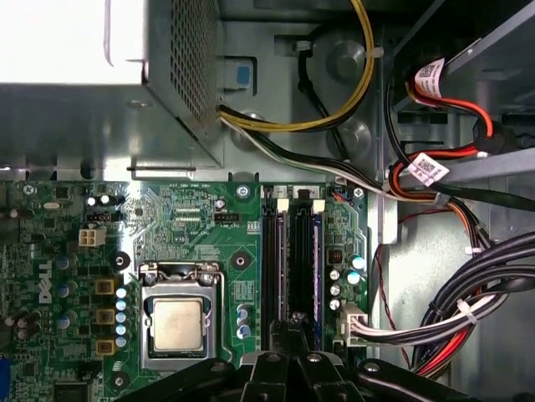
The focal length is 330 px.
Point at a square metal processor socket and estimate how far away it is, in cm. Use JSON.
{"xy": [177, 317], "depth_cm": 20.2}
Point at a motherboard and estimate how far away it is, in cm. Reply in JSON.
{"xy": [135, 280], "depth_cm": 20.7}
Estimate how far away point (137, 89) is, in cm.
7.0
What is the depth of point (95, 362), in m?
0.205
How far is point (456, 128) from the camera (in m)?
0.220
